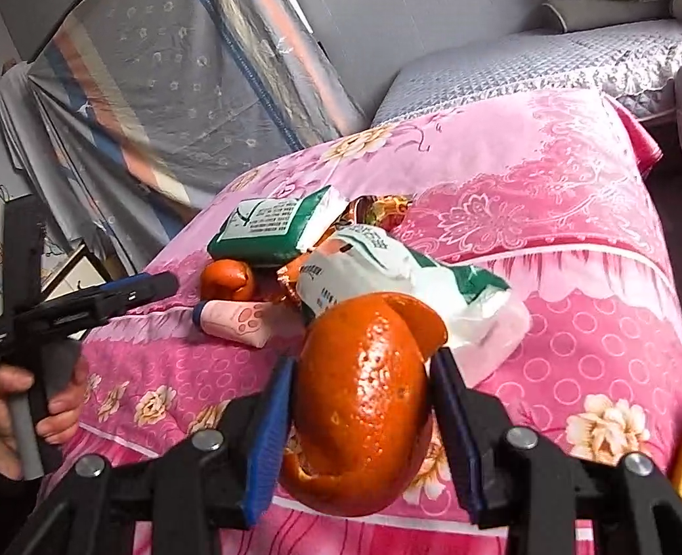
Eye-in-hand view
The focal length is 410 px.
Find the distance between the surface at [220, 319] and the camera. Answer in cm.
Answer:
36.2
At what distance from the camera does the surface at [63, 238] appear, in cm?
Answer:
230.3
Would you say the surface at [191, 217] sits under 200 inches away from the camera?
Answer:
Yes
